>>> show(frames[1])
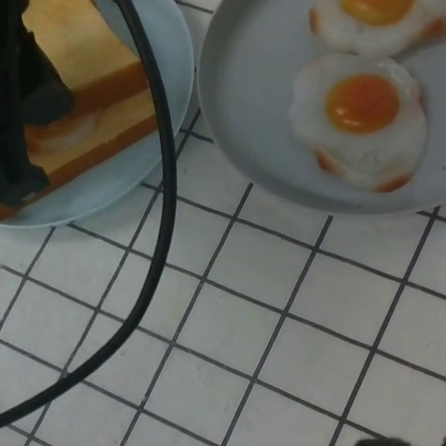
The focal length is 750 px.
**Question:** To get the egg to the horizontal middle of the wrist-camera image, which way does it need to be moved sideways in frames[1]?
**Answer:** left

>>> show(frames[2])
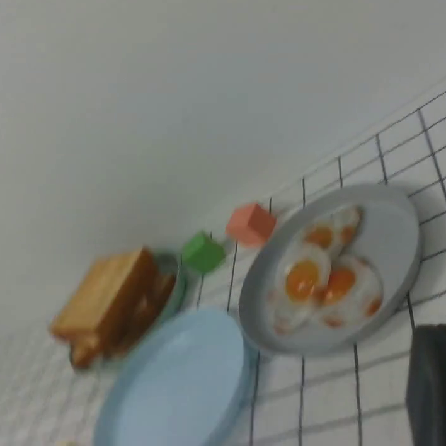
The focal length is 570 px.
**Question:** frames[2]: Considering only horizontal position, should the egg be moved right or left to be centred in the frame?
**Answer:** left

